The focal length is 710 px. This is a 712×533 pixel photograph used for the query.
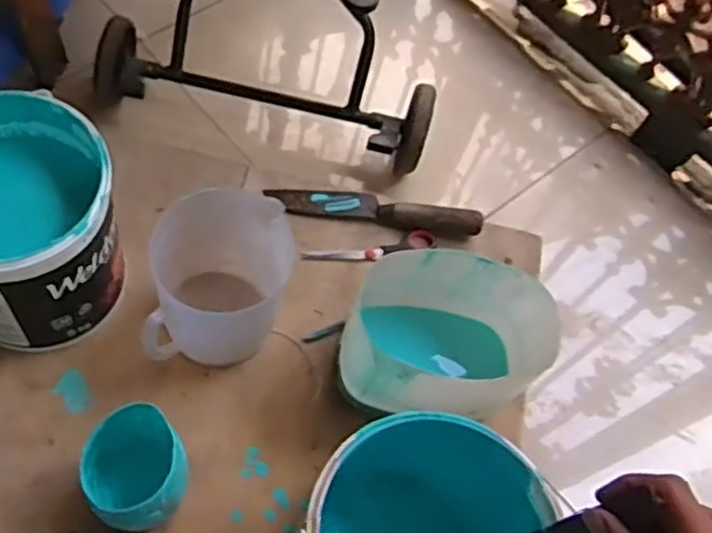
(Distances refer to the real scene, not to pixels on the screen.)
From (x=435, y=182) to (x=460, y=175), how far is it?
0.200 feet

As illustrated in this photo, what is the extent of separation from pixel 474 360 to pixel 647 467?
42.5cm

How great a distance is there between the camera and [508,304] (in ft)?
2.276

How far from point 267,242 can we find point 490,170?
966 mm

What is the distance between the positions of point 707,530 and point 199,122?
0.884m

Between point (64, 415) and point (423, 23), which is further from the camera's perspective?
point (423, 23)

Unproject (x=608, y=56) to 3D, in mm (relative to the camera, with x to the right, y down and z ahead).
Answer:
(382, -321, 1208)

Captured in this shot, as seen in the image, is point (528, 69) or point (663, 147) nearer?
point (663, 147)

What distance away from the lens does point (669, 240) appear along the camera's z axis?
1.372 metres

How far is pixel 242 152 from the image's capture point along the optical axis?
1091 mm

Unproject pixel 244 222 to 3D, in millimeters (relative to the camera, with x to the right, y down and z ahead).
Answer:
(-107, -41, 676)

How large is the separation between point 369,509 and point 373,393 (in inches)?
4.12

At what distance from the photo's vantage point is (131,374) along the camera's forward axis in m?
0.696

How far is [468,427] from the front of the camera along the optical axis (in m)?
0.548

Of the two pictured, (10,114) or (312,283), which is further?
(312,283)

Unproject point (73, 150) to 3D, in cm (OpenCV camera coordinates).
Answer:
(-26.6, -10.9, 64.8)

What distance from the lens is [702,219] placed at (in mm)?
1194

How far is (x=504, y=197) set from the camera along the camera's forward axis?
157.4cm

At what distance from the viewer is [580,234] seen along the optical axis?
147.5cm

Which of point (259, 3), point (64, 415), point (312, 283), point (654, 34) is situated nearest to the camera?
point (64, 415)

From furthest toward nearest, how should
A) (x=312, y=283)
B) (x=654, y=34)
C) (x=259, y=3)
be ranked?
(x=259, y=3) > (x=654, y=34) > (x=312, y=283)

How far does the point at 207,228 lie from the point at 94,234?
134mm

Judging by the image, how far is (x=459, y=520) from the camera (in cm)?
63.4
